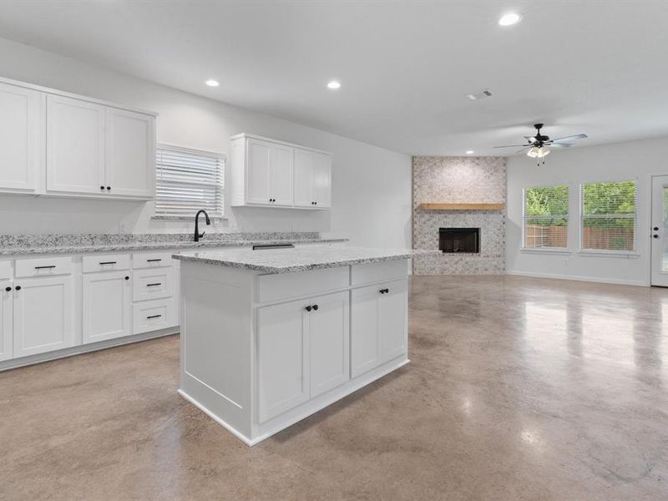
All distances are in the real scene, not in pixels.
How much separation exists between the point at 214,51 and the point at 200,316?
2.61 metres

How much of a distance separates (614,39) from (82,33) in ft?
15.2

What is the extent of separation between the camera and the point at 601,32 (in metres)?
3.22

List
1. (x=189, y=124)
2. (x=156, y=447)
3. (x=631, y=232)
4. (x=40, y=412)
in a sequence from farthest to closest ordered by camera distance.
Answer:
(x=631, y=232)
(x=189, y=124)
(x=40, y=412)
(x=156, y=447)

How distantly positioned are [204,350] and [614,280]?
824 cm

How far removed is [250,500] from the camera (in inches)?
58.1

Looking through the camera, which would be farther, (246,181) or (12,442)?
(246,181)

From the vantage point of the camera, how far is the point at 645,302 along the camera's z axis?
18.4ft

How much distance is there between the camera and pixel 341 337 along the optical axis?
2.35m

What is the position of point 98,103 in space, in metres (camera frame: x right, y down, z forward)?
(-2.22, -1.39, 3.43)

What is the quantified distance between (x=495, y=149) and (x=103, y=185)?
7251 millimetres

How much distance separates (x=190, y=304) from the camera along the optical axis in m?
2.28

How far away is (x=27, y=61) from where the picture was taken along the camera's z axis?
10.8 ft

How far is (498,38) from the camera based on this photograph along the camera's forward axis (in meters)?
3.31

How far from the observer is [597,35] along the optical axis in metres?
3.27

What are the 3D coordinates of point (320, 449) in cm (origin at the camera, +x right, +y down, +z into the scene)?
(-7, 99, 184)

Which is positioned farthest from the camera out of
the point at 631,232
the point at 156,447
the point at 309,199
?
the point at 631,232

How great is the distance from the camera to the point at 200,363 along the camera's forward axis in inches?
87.7

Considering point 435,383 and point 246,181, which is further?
point 246,181

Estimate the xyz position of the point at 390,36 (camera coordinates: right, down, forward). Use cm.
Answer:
(49, -186, 324)

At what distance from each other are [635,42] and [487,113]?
2109mm

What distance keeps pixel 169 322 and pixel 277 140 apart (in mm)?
2935

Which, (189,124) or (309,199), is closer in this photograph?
(189,124)
